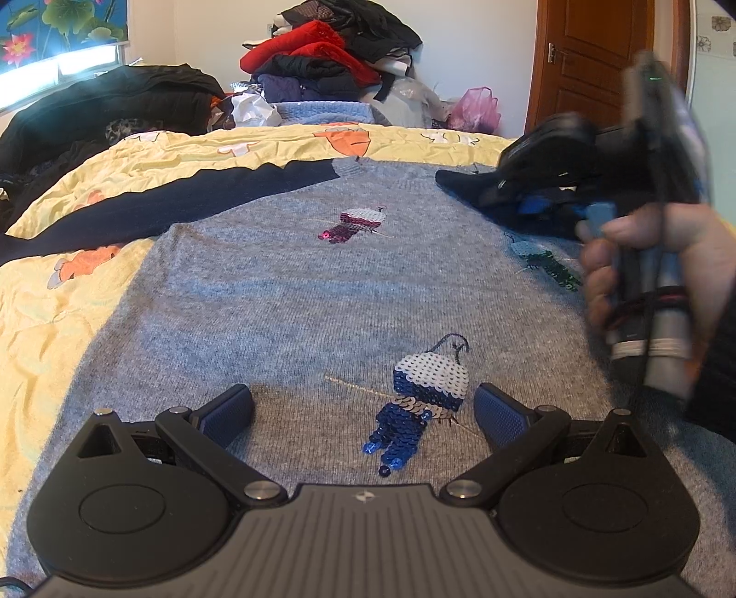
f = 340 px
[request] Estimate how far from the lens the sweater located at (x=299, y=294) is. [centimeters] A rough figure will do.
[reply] From the viewpoint of this photo, the sweater located at (x=299, y=294) is 20 centimeters away.
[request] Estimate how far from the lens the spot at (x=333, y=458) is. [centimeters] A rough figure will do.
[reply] From the viewpoint of this photo, the spot at (x=333, y=458) is 12 centimeters away.
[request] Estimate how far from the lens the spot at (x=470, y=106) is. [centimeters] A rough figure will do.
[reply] From the viewpoint of this photo, the spot at (x=470, y=106) is 169 centimeters away.
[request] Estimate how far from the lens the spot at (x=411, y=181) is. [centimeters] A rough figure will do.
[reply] From the viewpoint of this photo, the spot at (x=411, y=181) is 35 centimeters away.
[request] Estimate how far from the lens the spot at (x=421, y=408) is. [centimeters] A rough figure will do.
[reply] From the viewpoint of this photo, the spot at (x=421, y=408) is 14 centimeters away.
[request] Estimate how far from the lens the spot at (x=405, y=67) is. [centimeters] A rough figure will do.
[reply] From the viewpoint of this photo, the spot at (x=405, y=67) is 155 centimeters away.
